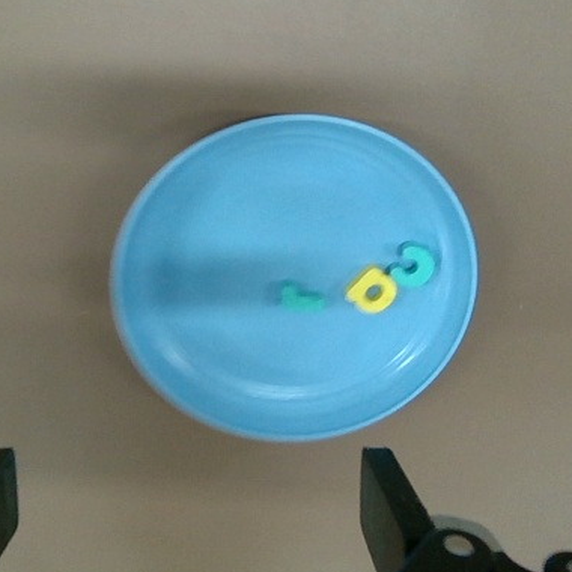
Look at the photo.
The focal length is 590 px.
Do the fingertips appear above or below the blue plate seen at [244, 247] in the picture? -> The fingertips appear below the blue plate seen at [244, 247] in the picture.
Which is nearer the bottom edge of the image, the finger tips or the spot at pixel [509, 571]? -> The spot at pixel [509, 571] is closer to the bottom edge than the finger tips.
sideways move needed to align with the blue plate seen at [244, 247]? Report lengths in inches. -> Estimate: 0.8 inches right.
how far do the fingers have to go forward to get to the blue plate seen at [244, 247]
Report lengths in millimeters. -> 171 millimeters from the fingertips.
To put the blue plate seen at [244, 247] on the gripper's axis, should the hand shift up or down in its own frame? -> Shift up.
